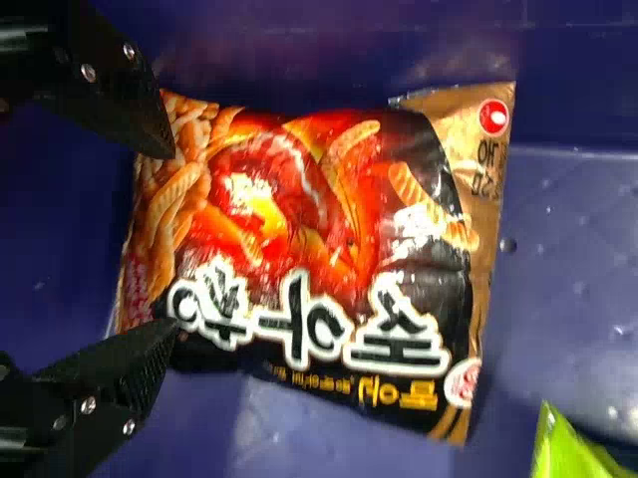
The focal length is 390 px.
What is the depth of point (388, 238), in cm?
18.2
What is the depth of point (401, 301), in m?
0.179
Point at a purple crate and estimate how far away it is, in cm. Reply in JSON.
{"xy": [588, 239], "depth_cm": 20.3}
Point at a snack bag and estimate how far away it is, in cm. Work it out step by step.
Pixel: (319, 259)
Opposite edges: (133, 219), (492, 265)
Size in pixels = √((492 − 133)² + (265 − 219)²) = 362 px
Real size ≈ 18.8 cm
Depth = focal length × real size / size in pixels = 390 × 18.8 / 362 = 20.3 cm
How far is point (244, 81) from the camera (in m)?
0.204
